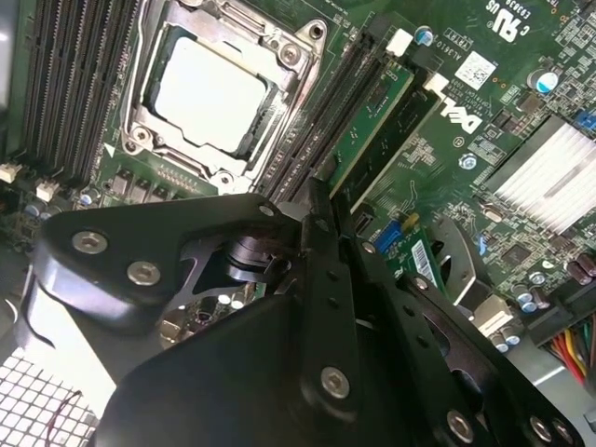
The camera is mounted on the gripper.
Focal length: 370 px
Query: In three-dimensional space, how far apart are pixel x=344, y=155 and pixel x=476, y=426?
Result: about 12 centimeters
Query: Pixel x=33, y=218 and pixel x=106, y=241: distance?
Result: about 19 centimeters
Query: I'm trying to figure out if pixel x=414, y=407 or pixel x=468, y=245 is closer to the camera. Which?
Result: pixel x=414, y=407
Query: Which is more close to camera, pixel x=586, y=96 or pixel x=33, y=218?
Result: pixel x=586, y=96
Query: Which sits in front relative to the camera, pixel x=344, y=155 or pixel x=106, y=241?
Result: pixel x=106, y=241
Query: How far back from the lens is pixel x=476, y=426?
Result: about 7 centimeters
Query: Now find how far pixel x=414, y=407 is from pixel x=586, y=96.
Result: about 16 centimeters
